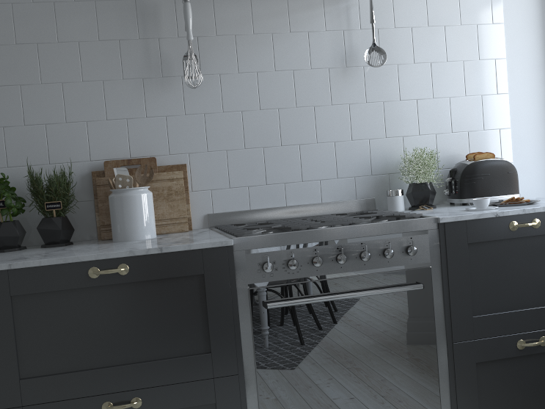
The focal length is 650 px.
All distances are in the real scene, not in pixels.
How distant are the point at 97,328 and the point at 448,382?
51.6 inches

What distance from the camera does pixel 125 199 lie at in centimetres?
251

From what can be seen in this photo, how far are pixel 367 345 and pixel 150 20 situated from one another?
161 centimetres

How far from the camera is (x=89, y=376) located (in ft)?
7.07

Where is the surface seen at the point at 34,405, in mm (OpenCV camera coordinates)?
(-784, 663, 2116)

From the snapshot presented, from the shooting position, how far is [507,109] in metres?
3.17

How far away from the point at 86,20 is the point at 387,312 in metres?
1.70

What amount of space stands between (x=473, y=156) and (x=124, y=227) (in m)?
1.58

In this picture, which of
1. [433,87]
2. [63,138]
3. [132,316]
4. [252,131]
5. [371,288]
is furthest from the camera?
[433,87]

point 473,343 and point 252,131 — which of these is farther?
point 252,131

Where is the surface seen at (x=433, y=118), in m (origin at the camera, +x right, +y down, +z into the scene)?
(0.75, -0.40, 3.08)

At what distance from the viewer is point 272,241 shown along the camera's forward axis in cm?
230

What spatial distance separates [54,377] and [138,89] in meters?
1.25

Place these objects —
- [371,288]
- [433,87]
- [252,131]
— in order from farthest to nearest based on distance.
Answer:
1. [433,87]
2. [252,131]
3. [371,288]

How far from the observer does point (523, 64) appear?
10.5ft

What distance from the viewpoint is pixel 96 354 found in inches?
85.3

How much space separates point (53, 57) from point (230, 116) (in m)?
0.78

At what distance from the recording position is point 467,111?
10.3ft

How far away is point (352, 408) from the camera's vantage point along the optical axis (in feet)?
7.81

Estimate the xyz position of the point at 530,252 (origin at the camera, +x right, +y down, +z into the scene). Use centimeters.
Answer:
(99, 19, 254)

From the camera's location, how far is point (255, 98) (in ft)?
9.47

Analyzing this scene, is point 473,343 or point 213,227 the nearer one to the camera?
point 473,343
